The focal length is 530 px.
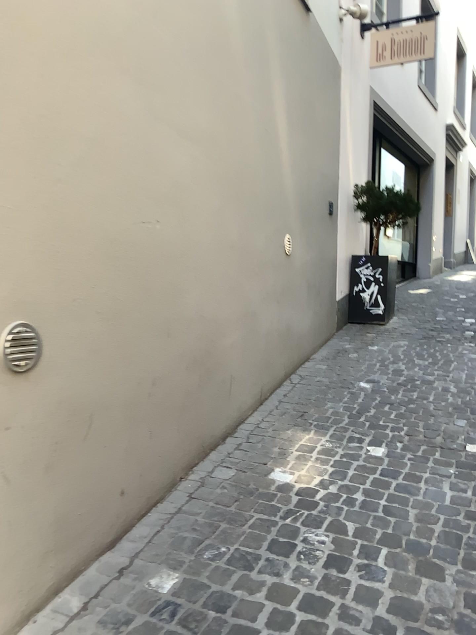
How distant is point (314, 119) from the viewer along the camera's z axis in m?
4.64

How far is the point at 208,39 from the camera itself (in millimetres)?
2602

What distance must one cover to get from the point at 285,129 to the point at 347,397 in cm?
192

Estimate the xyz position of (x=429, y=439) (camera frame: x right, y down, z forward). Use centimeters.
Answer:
(100, 65, 279)

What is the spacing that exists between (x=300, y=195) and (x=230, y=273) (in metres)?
1.56

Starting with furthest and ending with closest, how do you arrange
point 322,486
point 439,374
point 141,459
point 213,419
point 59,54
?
point 439,374, point 213,419, point 322,486, point 141,459, point 59,54

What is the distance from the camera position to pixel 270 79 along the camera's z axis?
3475 mm

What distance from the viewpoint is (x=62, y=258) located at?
170cm

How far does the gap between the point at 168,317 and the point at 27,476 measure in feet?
3.14

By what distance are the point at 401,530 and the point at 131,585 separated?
102 centimetres

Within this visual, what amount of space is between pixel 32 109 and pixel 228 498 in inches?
66.5

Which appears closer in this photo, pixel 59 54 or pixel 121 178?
pixel 59 54

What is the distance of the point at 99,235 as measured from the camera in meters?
1.88

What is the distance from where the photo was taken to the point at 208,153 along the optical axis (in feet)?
8.71

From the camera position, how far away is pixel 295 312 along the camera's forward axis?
13.5ft

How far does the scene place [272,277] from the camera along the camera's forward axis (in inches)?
143

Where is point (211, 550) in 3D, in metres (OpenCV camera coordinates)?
(-0.10, 0.86, 1.94)

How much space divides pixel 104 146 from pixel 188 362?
1.09 meters

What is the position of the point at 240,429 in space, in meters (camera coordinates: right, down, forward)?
(0.01, 0.66, 3.08)

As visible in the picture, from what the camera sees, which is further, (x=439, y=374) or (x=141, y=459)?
(x=439, y=374)

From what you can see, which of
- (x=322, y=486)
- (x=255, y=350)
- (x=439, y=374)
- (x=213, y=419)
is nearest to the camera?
(x=322, y=486)

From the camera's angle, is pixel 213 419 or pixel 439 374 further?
pixel 439 374

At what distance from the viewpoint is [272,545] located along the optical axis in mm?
1958
